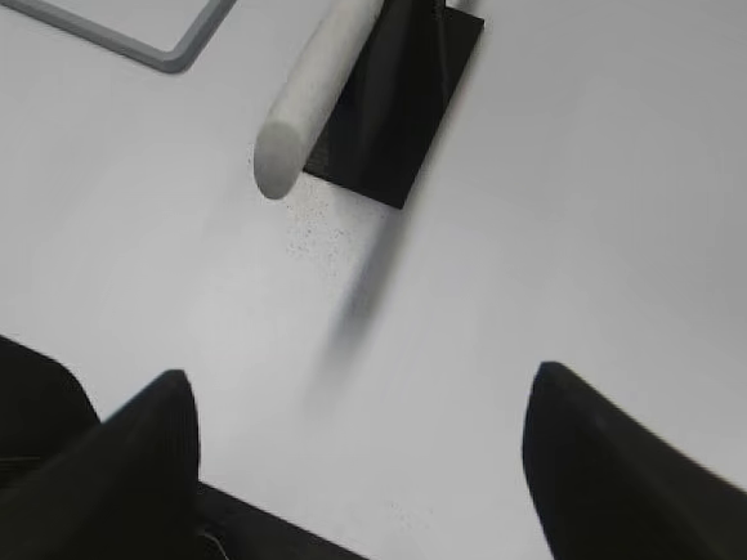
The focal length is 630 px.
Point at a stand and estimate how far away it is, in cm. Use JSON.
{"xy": [396, 116], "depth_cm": 39.1}
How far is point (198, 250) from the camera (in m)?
0.365
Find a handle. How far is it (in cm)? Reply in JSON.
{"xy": [312, 90], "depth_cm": 23.0}
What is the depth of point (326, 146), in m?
0.388
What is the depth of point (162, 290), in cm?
35.5
